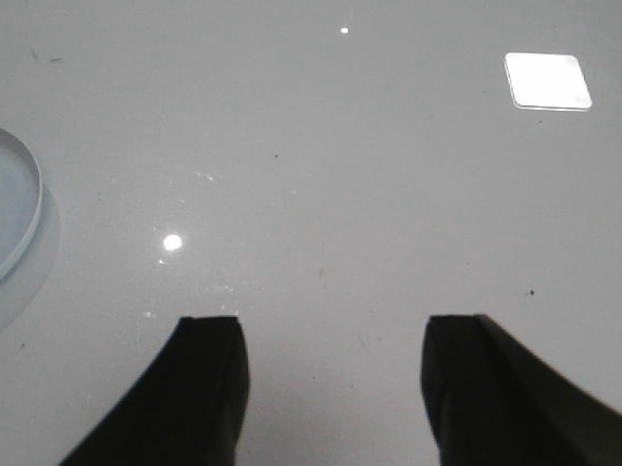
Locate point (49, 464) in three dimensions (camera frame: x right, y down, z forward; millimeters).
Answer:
(-151, 134, 321)

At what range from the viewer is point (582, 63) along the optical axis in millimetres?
521

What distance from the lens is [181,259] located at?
1.295ft

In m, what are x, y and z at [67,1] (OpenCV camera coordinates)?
(-0.251, -0.240, 0.555)

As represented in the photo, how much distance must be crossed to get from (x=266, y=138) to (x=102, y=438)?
1.300ft

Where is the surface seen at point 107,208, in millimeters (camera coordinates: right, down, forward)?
(-157, -19, 418)

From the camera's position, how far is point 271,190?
42.9 cm

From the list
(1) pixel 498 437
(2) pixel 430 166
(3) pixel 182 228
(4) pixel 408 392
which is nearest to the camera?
(1) pixel 498 437

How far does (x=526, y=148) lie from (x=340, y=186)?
6.63 inches

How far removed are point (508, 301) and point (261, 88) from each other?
0.283 m

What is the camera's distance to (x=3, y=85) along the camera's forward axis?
1.598 feet

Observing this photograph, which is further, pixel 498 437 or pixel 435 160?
pixel 435 160

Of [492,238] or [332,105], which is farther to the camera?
[332,105]

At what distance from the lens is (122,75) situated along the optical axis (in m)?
0.497

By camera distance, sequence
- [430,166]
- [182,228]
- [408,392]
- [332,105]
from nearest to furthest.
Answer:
[408,392] → [182,228] → [430,166] → [332,105]

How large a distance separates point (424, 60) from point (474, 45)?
0.194 feet

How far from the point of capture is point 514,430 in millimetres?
82

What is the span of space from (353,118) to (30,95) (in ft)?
0.945

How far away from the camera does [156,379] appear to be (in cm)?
9.1

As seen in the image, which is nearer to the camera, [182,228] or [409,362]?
[409,362]

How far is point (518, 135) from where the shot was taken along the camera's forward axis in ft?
1.534

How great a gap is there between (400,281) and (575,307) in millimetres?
124

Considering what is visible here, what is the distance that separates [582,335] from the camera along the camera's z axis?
0.369 metres
